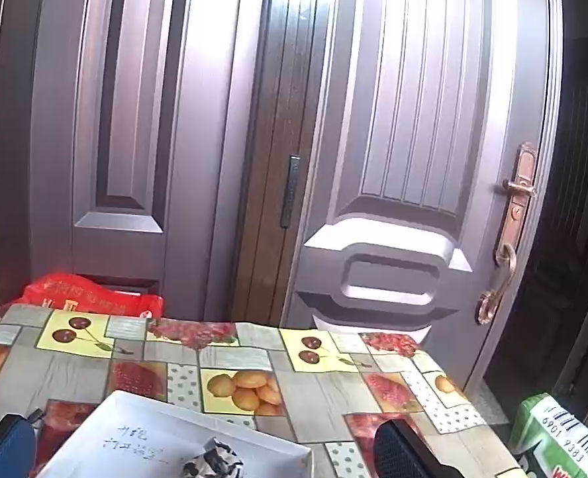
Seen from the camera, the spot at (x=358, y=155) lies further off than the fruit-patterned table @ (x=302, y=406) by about 39.1cm.
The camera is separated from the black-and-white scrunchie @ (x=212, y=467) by 35.9cm.
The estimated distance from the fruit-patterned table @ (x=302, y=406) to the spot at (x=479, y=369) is 91.2cm.
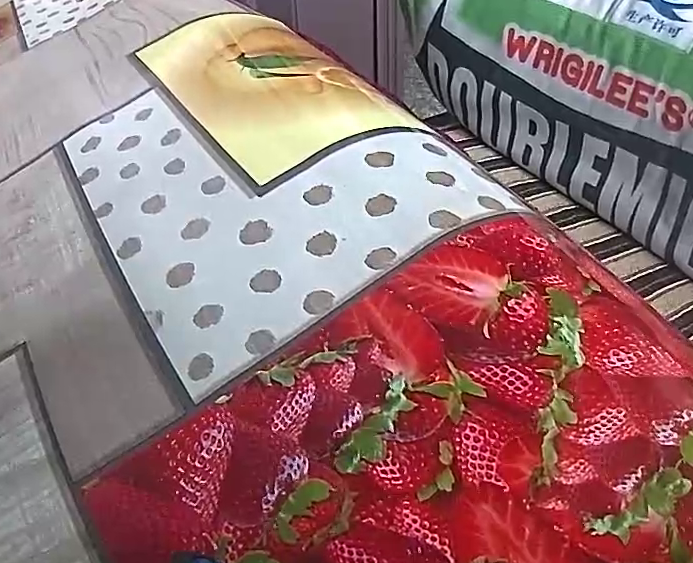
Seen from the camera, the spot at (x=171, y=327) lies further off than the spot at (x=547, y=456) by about 4.2cm.
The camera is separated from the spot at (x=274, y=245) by 16.9cm.
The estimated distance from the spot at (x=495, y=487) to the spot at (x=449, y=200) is 8.6cm.
